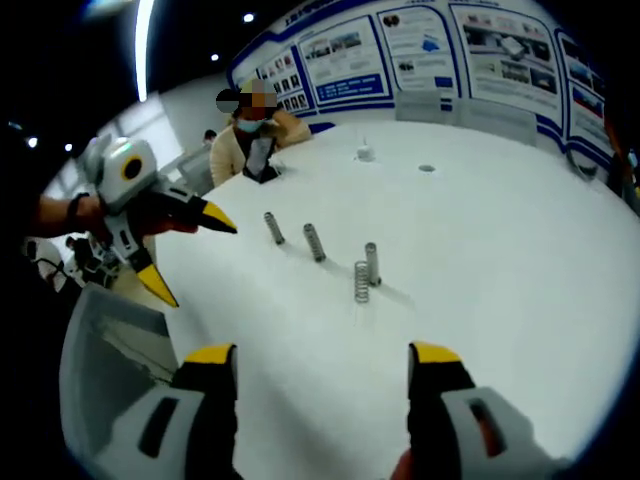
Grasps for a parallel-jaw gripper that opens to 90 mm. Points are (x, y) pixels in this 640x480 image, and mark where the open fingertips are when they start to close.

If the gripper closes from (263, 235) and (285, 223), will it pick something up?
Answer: Yes

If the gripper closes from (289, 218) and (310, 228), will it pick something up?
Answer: No

